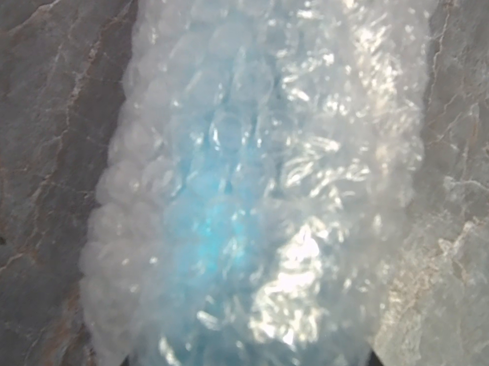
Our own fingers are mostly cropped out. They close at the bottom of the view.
Input: how far to the bubble wrap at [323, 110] from gripper tips in each direction
Report lengths in centimeters. Reply in plain English.
Output: To land the fingertips on the bubble wrap, translate the gripper 1.6 cm right, 6.9 cm up and 0.0 cm back.
